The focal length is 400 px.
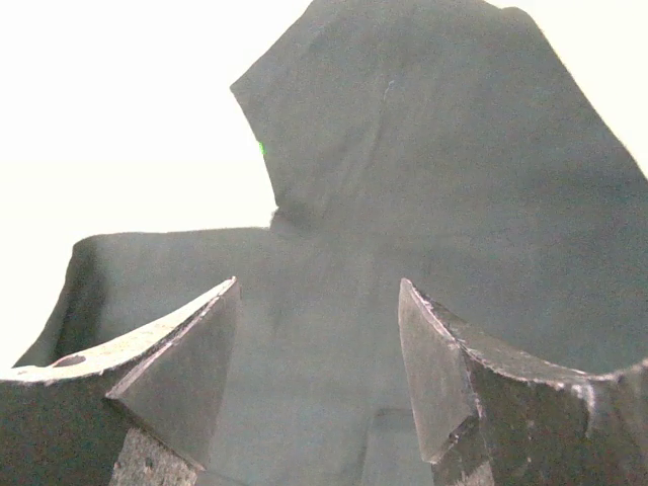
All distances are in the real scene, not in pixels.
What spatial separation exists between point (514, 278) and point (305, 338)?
15.1 cm

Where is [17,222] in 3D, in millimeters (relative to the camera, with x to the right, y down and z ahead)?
(-280, -17, 350)

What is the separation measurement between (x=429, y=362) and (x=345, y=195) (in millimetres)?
183

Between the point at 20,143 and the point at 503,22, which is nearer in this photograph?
the point at 503,22

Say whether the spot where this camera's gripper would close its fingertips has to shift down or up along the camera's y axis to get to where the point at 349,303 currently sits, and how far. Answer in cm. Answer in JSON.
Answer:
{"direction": "down", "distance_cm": 2.6}

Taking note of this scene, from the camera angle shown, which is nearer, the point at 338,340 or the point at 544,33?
the point at 544,33

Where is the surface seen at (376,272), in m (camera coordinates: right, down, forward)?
(0.030, 0.022, 0.274)

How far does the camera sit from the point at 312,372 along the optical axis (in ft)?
0.983

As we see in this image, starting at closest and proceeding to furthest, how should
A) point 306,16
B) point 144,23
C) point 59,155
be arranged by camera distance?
point 306,16 → point 144,23 → point 59,155

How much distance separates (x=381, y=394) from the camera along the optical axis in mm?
288

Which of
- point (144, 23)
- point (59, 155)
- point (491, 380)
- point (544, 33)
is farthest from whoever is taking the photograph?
point (59, 155)

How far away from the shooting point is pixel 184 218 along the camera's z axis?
305mm

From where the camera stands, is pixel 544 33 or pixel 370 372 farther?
pixel 370 372

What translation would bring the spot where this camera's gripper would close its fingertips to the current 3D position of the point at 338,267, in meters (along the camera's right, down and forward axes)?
(0.010, 0.000, 0.131)

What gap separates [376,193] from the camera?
0.265m

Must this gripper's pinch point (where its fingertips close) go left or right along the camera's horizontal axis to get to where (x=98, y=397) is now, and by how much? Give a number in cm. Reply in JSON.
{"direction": "left", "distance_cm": 3.0}

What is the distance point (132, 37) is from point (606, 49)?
1.023 feet

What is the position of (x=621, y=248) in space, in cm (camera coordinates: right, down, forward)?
(17.1, 0.4, 23.3)

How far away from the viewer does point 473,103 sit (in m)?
0.240

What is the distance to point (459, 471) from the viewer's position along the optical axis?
0.257 ft

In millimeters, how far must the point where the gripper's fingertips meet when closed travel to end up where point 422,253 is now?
132

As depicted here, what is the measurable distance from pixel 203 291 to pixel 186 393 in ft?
0.748

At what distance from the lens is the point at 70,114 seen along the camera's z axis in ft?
1.037

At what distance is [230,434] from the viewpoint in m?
0.329

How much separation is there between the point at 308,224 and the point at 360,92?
94 millimetres

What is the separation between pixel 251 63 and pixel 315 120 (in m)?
0.060

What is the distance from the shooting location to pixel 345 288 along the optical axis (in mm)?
281
